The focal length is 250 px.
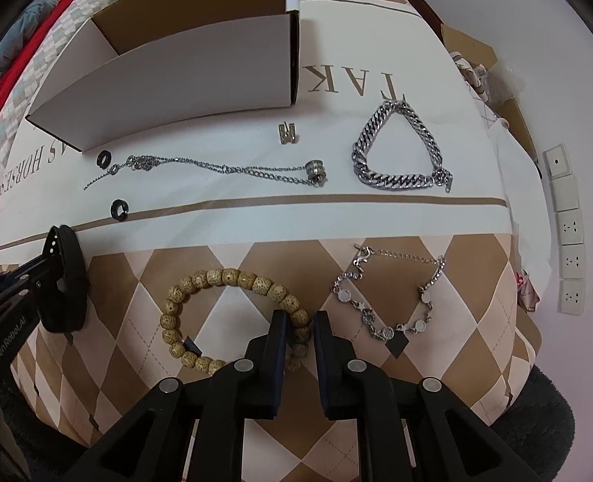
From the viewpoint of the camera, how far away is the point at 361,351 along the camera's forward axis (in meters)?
0.13

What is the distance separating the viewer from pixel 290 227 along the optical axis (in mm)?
133

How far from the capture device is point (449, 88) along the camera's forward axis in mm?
148

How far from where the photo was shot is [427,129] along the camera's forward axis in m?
0.14

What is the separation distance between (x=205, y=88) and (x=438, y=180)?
152 millimetres

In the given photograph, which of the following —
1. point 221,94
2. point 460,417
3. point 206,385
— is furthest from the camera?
point 221,94

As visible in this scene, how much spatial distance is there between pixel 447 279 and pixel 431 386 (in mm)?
88

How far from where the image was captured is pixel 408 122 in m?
0.14

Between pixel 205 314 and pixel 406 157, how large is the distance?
153mm

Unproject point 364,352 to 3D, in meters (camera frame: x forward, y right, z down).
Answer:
(0.126, 0.039, 0.063)

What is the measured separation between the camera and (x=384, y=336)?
0.13 m

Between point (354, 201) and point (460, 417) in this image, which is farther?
point (354, 201)

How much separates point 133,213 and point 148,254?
0.100 feet

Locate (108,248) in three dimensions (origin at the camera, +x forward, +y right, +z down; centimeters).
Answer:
(13.0, -12.7, 0.3)

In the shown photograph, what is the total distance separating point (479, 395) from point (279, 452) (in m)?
0.15

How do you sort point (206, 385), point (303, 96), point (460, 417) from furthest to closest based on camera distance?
1. point (303, 96)
2. point (206, 385)
3. point (460, 417)

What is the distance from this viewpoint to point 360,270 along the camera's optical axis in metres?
0.13

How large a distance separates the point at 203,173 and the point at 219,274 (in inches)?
2.39

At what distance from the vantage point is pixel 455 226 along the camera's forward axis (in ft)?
0.44

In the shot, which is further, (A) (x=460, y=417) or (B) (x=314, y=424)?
(B) (x=314, y=424)

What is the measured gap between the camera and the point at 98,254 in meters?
0.13

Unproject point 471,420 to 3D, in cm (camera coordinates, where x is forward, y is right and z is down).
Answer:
(4.3, 5.1, 5.2)

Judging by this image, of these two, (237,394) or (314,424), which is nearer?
(237,394)
